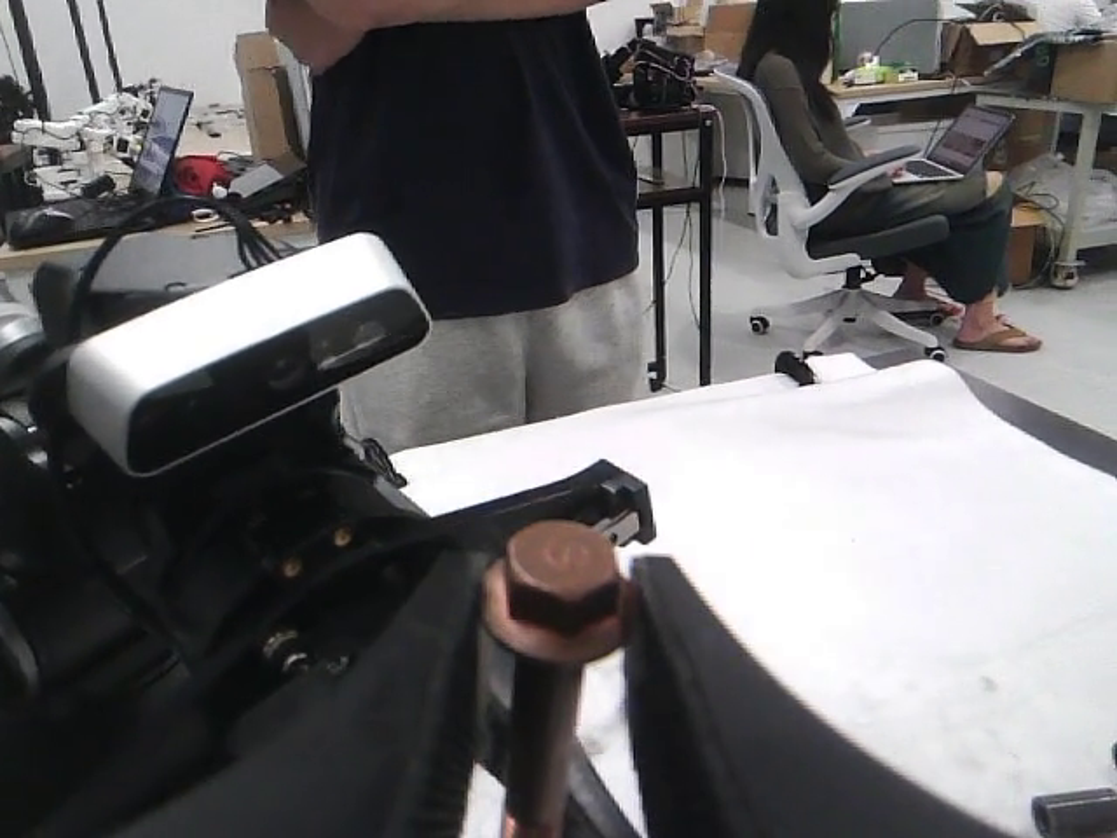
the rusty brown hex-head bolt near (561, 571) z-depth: 0.11 metres.
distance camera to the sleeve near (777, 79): 2.51 metres.
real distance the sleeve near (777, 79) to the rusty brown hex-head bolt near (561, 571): 2.65 metres.
